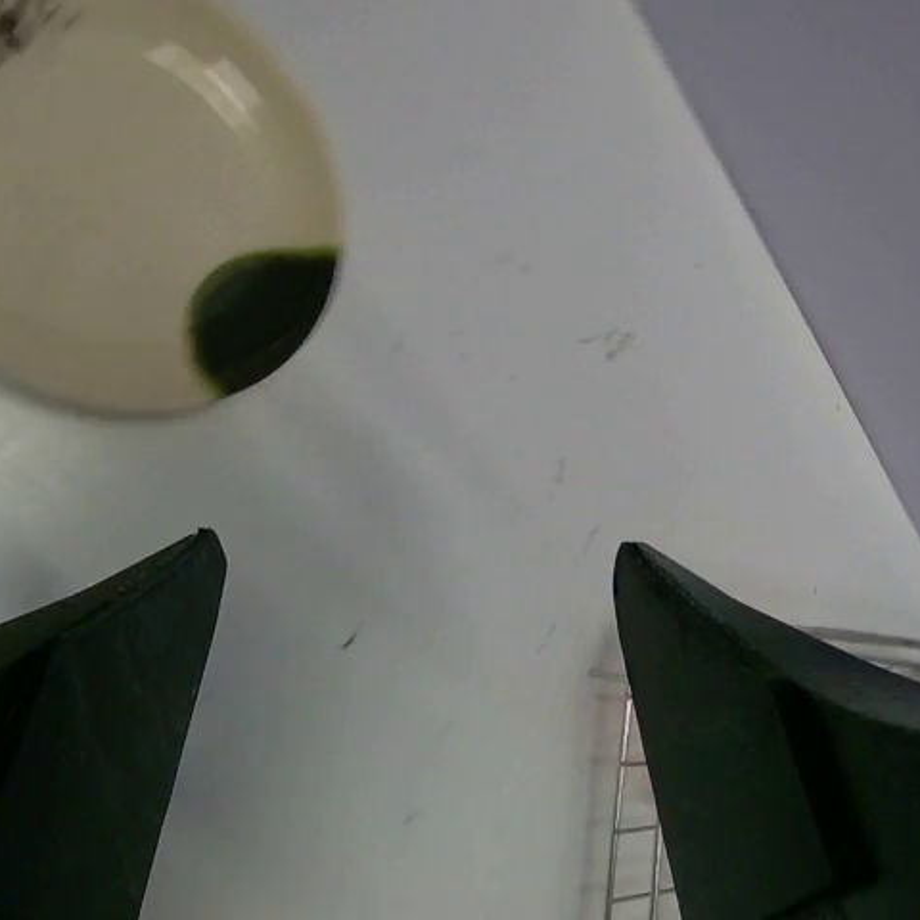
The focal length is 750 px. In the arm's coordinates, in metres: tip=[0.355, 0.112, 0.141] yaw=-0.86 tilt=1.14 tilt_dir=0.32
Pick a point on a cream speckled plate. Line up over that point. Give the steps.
Cream speckled plate: pixel (75, 202)
Where the gripper would land: (174, 551)
Gap right in the image ≈ -0.039 m
Gap up in the image ≈ 0.111 m
Image right, in the arm's axes = (cos(yaw), sin(yaw)) = (cos(-0.86), sin(-0.86)) = (0.652, -0.758)
Image up, in the arm's axes = (-sin(yaw), cos(yaw)) = (0.758, 0.652)
Move = gap right * image right + gap up * image up = -0.039 * (0.652, -0.758) + 0.111 * (0.758, 0.652) = (0.059, 0.102) m
Goal = tip + move = (0.355, 0.112) + (0.059, 0.102) = (0.414, 0.214) m
Length of the move = sqrt(0.059^2 + 0.102^2) = 0.118 m
Already lined up (within 0.02 m)? 0.118 >= 0.02, so no
